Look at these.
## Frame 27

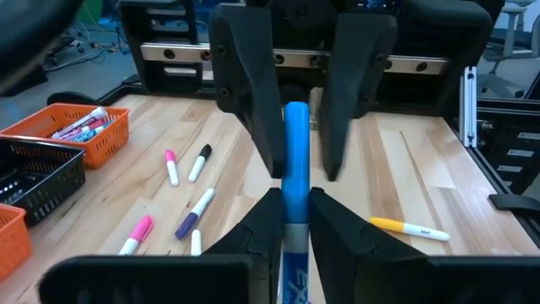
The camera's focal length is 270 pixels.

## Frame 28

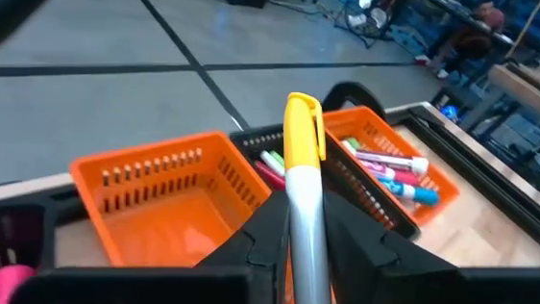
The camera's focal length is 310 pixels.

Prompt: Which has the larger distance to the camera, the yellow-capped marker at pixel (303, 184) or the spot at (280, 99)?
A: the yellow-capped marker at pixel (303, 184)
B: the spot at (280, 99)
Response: B

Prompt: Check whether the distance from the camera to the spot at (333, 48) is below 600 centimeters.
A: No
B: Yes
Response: B

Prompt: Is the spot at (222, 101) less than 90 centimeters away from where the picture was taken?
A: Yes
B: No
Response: B

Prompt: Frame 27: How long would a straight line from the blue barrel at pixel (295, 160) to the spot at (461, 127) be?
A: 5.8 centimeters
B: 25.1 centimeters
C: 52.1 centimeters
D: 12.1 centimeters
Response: C

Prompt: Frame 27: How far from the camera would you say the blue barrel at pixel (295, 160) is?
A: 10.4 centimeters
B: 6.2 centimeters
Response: A

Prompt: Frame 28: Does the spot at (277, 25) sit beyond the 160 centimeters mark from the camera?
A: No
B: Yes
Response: B

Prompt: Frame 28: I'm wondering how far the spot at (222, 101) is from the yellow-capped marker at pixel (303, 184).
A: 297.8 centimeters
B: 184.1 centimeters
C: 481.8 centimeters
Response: B

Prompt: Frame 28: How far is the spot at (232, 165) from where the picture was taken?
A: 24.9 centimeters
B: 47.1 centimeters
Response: A

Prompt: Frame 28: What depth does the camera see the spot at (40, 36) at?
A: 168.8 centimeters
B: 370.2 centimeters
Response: A

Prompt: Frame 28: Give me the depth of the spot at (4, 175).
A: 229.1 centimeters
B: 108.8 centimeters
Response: B

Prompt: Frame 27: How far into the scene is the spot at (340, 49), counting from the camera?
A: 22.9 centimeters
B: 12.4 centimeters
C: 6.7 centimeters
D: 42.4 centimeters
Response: B

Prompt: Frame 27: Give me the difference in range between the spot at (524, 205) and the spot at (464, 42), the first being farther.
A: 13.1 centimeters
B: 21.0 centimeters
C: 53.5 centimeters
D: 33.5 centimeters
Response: B

